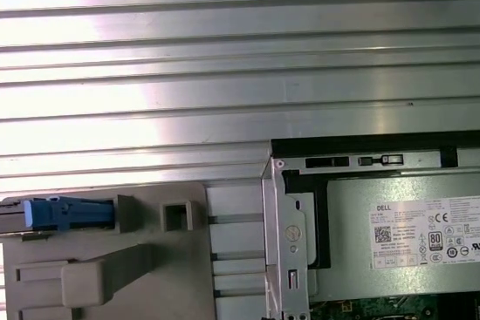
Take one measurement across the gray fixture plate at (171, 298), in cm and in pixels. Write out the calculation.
True span ≈ 21.6 cm
Opposite edges: (6, 296), (211, 279)
Span in the image = √((211 - 6)² + (296 - 279)²) = 206 px
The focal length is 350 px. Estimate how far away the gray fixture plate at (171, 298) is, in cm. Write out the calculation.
Depth = focal length · true span / span in the image = 350 · 21.6 / 206 = 36.7 cm
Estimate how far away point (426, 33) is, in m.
0.39
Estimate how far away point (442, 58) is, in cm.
38.6
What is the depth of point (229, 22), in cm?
38.1
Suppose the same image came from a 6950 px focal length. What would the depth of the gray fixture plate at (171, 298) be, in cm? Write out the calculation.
Depth = focal length · true span / span in the image = 6950 · 21.6 / 206 = 728.7 cm
